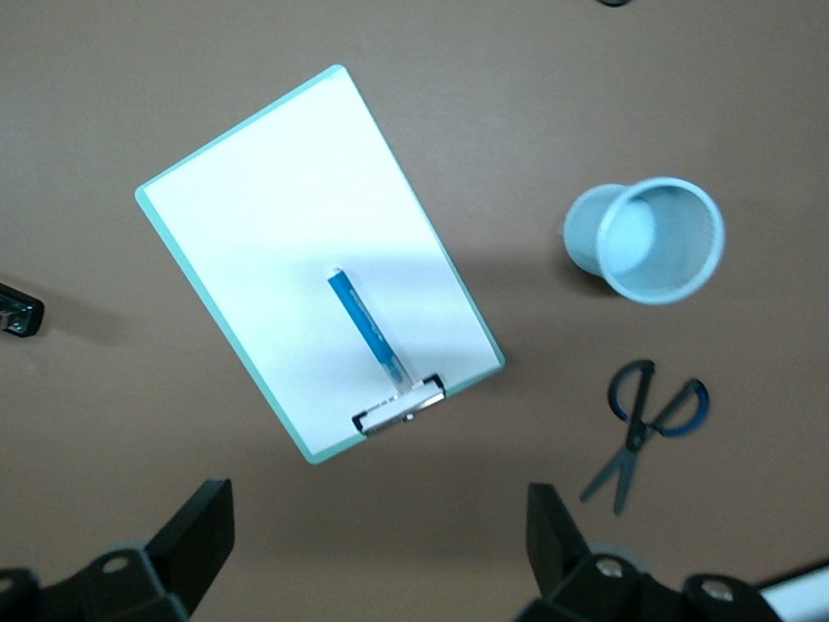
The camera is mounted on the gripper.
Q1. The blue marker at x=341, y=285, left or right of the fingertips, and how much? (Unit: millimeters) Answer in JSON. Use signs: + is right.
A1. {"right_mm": -55}

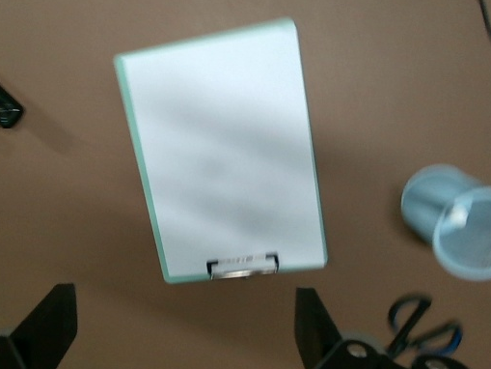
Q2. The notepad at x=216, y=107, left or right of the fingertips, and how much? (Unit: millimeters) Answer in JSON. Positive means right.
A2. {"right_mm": 17}

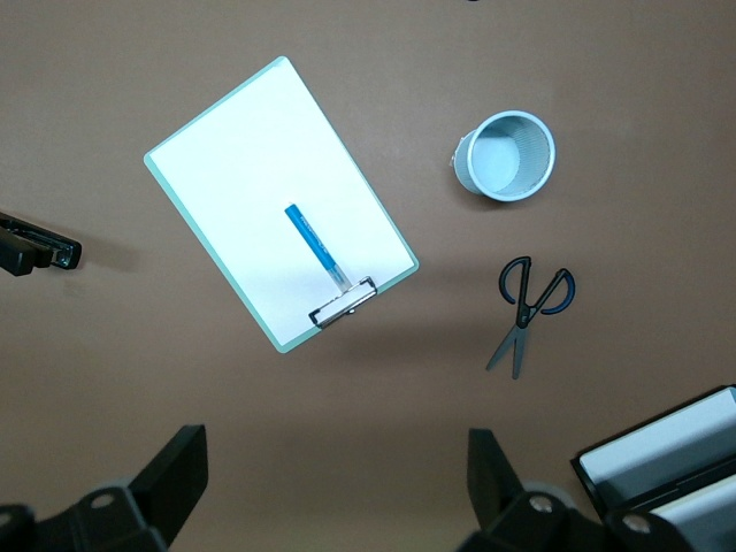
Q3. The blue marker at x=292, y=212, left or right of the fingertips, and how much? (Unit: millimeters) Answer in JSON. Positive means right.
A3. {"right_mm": -82}

